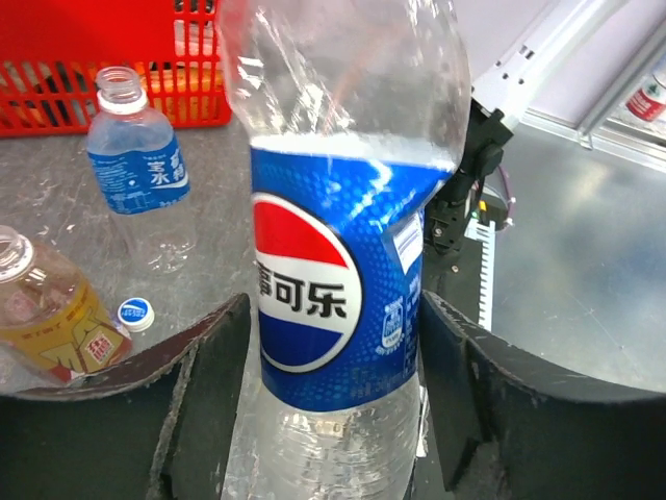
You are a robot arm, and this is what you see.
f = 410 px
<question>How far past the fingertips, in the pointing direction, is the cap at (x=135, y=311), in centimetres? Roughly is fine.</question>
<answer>13 centimetres.</answer>
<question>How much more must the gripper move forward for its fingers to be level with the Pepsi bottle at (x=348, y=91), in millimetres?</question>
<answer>12 millimetres.</answer>
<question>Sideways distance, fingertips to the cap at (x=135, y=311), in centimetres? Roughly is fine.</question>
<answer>Left: 19 centimetres.</answer>
